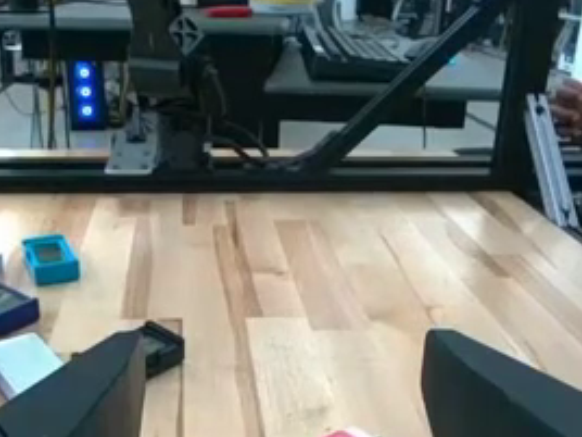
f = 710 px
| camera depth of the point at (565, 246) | 0.666 m |
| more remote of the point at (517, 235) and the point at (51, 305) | The point at (517, 235) |
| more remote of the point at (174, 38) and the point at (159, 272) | The point at (174, 38) |
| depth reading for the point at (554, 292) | 0.572 m |
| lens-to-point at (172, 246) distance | 0.614 m |
